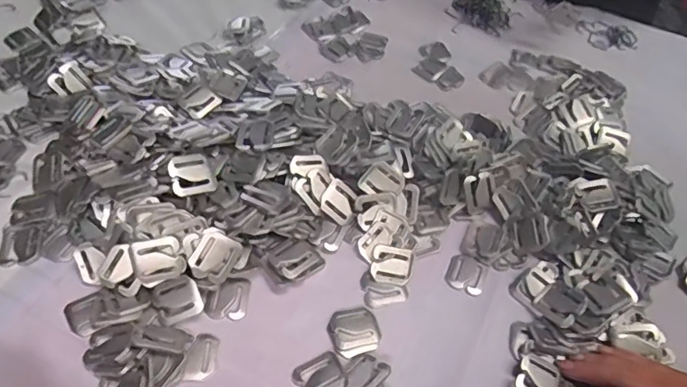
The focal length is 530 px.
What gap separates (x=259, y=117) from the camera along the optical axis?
51.8 centimetres

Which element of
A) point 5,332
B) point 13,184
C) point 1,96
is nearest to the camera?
point 5,332

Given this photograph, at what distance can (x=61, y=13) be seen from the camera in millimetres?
675

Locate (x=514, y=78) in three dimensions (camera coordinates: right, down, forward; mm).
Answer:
(220, -147, 673)

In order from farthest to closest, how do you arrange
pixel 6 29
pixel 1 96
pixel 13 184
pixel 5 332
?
pixel 6 29 > pixel 1 96 > pixel 13 184 > pixel 5 332

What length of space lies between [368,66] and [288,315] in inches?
13.94

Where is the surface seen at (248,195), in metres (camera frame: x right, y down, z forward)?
(-0.084, 0.002, 0.468)

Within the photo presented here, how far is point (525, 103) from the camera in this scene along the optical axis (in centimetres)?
63.2

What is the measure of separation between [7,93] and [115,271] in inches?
11.74

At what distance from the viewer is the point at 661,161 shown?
1.928 ft

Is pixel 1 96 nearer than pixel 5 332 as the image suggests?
No

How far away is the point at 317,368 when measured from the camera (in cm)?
42.2

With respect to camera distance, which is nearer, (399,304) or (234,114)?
(399,304)

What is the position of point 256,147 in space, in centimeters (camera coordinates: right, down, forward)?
(-8.1, -4.2, 49.2)

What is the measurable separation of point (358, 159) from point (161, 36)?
0.338 metres

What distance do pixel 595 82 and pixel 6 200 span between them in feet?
2.123

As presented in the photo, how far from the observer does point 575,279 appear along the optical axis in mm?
464

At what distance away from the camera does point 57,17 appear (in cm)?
67.7

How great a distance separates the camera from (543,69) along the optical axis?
0.683 m

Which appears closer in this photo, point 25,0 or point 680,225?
point 680,225

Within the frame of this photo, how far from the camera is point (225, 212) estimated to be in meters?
0.464

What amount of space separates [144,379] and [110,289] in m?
0.090

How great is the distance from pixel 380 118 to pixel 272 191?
0.164 meters
